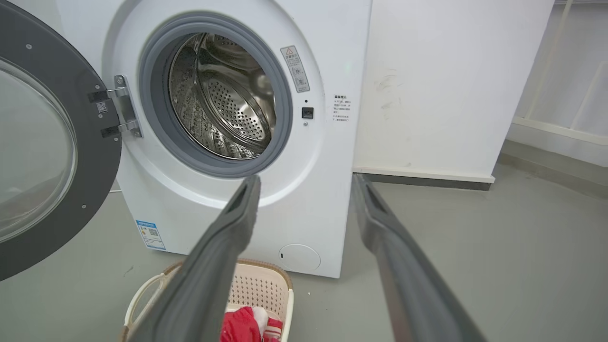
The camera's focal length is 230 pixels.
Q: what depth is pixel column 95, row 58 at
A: 471 millimeters
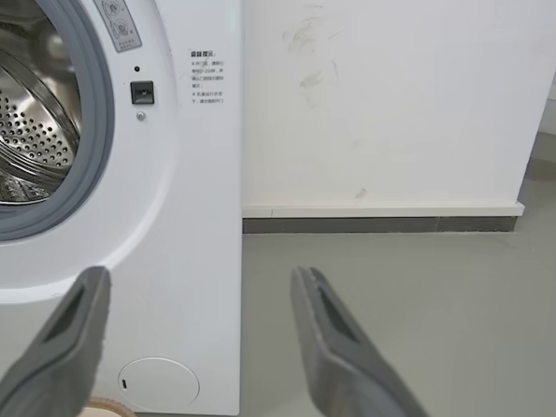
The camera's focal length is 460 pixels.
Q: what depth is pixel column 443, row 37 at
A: 1026 millimeters
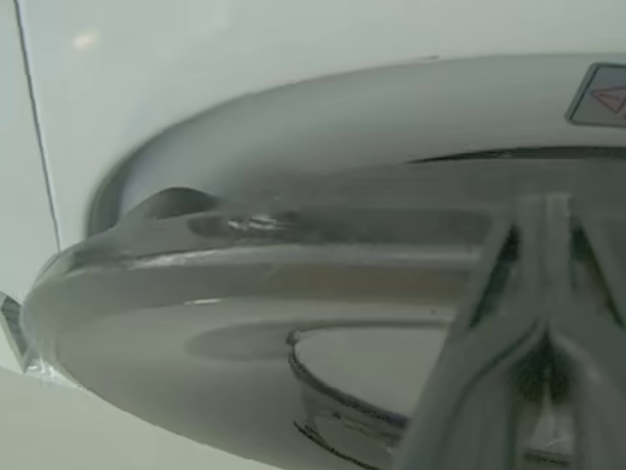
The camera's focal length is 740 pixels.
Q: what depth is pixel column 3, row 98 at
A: 232 millimeters
